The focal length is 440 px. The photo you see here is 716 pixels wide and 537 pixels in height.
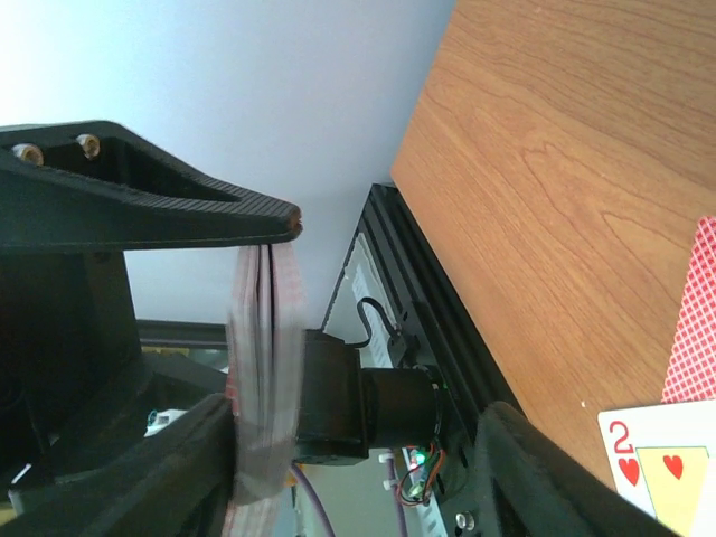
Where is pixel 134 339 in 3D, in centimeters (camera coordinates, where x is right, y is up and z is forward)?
(-8.6, -2.8, 16.8)

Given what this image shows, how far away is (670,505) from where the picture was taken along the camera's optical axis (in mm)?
184

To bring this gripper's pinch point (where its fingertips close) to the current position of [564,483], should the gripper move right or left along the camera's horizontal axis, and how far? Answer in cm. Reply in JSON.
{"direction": "right", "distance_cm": 2.7}

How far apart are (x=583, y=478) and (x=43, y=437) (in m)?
0.139

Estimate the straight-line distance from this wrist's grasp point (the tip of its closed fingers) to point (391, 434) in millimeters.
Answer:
252

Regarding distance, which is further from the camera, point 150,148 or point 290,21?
point 290,21

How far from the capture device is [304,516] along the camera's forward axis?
67.6 centimetres

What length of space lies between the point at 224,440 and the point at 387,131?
0.484 metres

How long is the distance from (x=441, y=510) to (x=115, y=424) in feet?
0.900

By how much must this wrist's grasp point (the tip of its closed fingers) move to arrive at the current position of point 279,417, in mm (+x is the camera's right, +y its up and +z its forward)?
(-17, 5, -10)

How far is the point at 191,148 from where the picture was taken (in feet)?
1.607

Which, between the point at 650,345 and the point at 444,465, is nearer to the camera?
the point at 650,345

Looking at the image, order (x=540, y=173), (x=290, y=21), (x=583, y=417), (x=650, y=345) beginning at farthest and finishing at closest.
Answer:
(x=290, y=21) → (x=540, y=173) → (x=583, y=417) → (x=650, y=345)

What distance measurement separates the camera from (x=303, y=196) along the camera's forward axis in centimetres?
55.6

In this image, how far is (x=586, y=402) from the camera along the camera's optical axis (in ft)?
0.757

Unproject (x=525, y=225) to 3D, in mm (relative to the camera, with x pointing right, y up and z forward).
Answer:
(111, 28, 291)

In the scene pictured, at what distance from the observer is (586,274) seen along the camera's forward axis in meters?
0.240

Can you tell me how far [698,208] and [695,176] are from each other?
15 mm

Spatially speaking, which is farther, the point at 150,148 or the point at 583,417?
the point at 583,417

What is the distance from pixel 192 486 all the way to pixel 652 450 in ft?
0.673

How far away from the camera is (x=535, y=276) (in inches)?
10.89

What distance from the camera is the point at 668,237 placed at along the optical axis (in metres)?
0.200

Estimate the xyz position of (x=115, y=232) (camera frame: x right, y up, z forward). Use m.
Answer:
(-0.054, 0.008, 0.097)

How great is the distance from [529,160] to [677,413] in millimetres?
174

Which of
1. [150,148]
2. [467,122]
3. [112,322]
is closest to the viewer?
[150,148]

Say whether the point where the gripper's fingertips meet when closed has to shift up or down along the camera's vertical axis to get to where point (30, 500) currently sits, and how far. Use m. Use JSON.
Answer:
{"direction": "down", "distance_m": 0.028}

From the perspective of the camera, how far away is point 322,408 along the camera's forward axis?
29.2 centimetres
